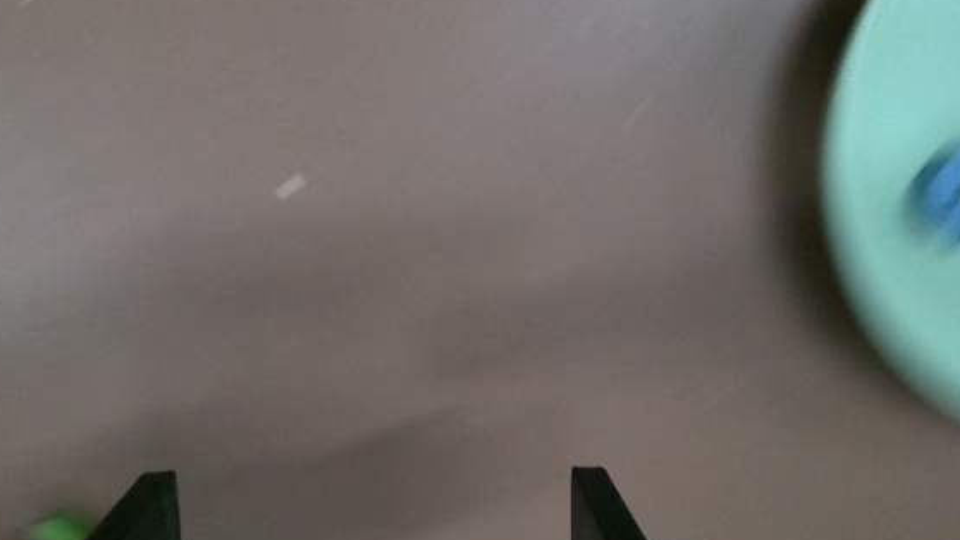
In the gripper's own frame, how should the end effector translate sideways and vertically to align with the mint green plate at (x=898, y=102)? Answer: Right by 166 millimeters, up by 97 millimeters.
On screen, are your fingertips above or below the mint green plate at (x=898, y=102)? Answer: Below.
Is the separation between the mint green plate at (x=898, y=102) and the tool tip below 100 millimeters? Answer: No.
